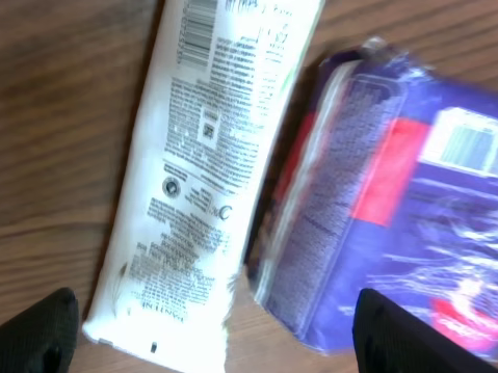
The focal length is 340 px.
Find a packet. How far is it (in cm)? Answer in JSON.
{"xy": [231, 43], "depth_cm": 10.4}
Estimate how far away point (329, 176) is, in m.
0.12
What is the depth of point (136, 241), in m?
0.15
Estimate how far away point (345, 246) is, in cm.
12.5
